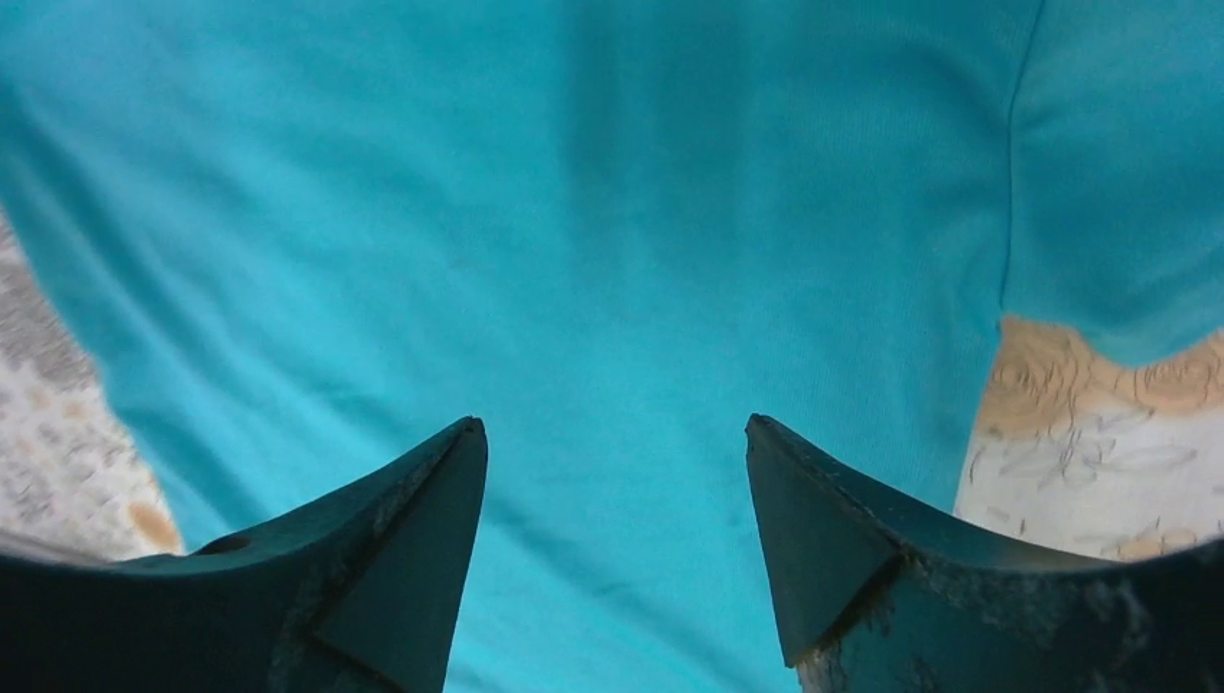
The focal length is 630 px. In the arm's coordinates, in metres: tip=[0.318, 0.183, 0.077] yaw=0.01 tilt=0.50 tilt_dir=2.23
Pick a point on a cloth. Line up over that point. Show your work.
Cloth: at (605, 223)
Spot straight below the gripper: (687, 309)
Error right in the picture: about -0.029 m
Error up in the picture: about 0.028 m
Picture right, in the arm's axes = (cos(yaw), sin(yaw)) = (cos(0.01), sin(0.01)) = (1.000, 0.010)
Picture up, in the arm's axes = (-sin(yaw), cos(yaw)) = (-0.010, 1.000)
Move = error right * picture right + error up * picture up = -0.029 * (1.000, 0.010) + 0.028 * (-0.010, 1.000) = (-0.029, 0.028) m
New position = tip + move = (0.318, 0.183) + (-0.029, 0.028) = (0.289, 0.211) m
Distance to move = sqrt((-0.029)^2 + 0.028^2) = 0.040 m
Lined up already (within 0.02 m)? 0.040 >= 0.02, so no
